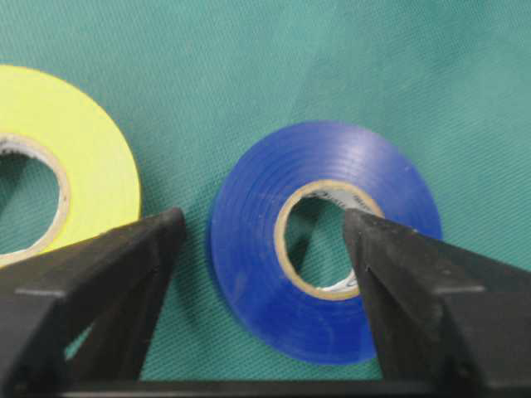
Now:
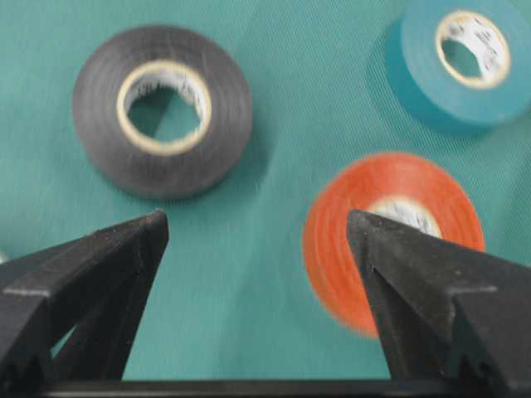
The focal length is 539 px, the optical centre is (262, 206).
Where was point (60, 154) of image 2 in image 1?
out of view
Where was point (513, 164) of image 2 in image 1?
out of view
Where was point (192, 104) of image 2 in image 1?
out of view
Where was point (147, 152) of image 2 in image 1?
out of view
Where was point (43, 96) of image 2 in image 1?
out of view
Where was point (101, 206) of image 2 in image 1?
out of view
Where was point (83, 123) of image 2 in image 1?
out of view
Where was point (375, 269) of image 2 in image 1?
on the gripper
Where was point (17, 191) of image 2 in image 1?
out of view
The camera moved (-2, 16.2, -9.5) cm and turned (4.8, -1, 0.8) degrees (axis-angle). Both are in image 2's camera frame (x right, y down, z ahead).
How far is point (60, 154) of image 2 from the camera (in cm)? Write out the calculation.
Match in image 1: out of view, so can't triangulate
Depth by eye ≈ 22.1 cm
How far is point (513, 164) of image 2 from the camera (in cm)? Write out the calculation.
Match in image 1: out of view, so can't triangulate
Depth by eye ≈ 26.3 cm
